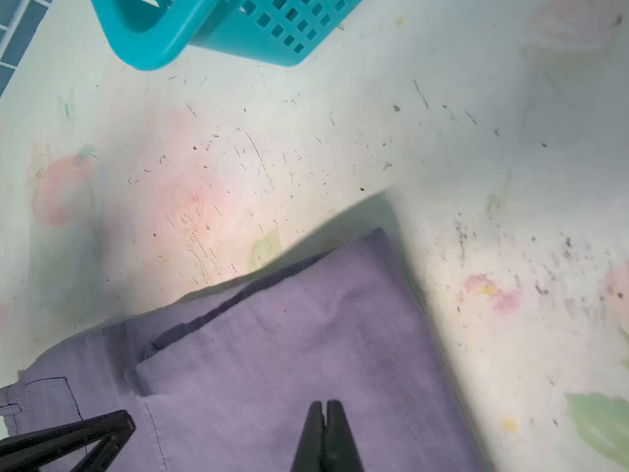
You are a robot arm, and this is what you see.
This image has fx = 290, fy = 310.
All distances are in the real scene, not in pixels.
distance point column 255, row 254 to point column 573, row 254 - 19.9 centimeters
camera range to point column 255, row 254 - 23.4 centimeters
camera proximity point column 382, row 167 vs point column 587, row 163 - point column 587, row 163
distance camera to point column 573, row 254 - 14.2 centimeters
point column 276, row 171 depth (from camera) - 22.3 centimeters
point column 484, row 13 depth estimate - 15.7 centimeters
